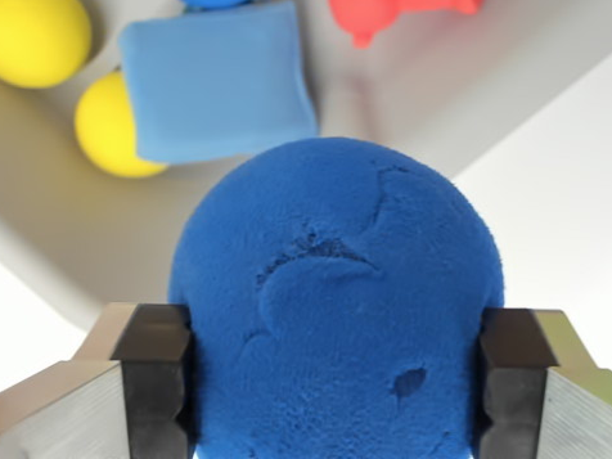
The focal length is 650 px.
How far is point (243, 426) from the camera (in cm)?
9.2
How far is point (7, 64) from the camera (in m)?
0.345
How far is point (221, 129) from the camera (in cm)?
33.9
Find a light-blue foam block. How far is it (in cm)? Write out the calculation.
Position in the image: (217, 89)
Endpoints: (130, 98), (301, 70)
Size in pixels = sqrt((301 - 130)**2 + (98 - 70)**2) = 173 px
Real size ~ 9.3 cm
Distance from the camera = focal length * real size / size in pixels = 650 * 9.3 / 173 = 34.9 cm
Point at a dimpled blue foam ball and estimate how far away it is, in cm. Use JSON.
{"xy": [337, 271], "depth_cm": 9.5}
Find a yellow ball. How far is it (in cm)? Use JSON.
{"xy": [28, 21], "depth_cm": 34.0}
